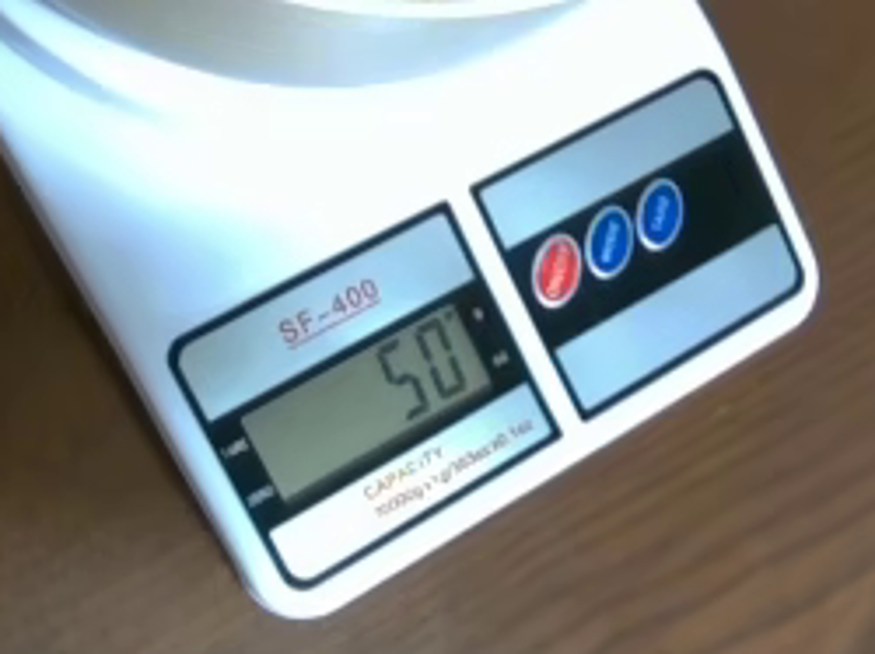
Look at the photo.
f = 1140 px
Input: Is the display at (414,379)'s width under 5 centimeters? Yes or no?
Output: yes
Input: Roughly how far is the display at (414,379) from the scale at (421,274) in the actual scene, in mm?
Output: 22 millimeters
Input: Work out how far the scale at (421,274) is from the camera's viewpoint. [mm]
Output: 232 millimeters
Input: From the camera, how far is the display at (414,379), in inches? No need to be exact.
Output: 9 inches
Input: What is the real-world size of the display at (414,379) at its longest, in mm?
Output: 50 millimeters
